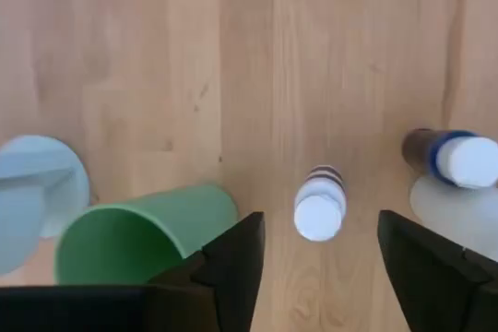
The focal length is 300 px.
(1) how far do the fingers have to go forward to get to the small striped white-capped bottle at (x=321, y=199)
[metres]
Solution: Approximately 0.052m.
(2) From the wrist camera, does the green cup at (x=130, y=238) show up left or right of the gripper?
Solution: Left.
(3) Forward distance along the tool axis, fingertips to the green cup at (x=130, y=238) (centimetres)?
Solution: Approximately 8.0cm.
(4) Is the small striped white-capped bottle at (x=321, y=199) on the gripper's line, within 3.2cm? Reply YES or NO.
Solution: YES.
